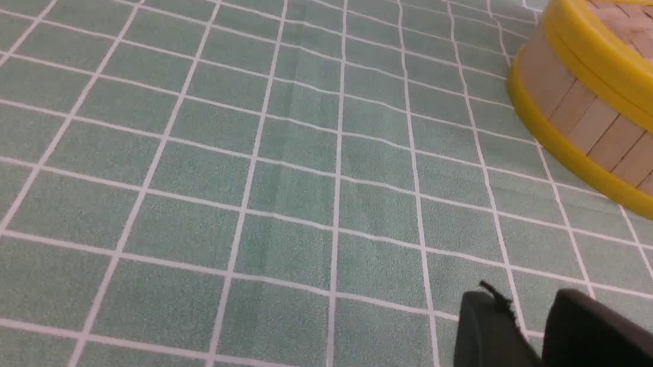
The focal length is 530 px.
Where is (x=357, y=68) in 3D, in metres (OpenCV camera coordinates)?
(0.022, -0.082, 0.381)

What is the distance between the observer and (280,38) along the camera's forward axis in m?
0.379

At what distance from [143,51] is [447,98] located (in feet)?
0.679

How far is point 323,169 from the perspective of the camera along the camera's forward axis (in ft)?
0.965

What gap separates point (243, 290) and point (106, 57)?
0.172 m

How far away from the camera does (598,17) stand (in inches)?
13.44

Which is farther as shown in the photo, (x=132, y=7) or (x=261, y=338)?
(x=132, y=7)

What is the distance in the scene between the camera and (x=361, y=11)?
1.457 ft

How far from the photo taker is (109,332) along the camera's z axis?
19.6cm

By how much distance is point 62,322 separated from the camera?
0.194m

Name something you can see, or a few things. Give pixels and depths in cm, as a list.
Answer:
- basket (603, 130): 34.0 cm

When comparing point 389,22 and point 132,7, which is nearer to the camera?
point 132,7

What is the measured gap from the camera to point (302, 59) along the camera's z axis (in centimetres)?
36.8

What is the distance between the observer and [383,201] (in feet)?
0.950

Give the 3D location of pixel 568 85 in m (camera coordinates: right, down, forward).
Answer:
(0.156, -0.063, 0.352)

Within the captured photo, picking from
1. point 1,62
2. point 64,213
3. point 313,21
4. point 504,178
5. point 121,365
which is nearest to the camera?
point 121,365

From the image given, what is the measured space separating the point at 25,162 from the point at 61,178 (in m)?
0.018

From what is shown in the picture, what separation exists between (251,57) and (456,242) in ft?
0.585
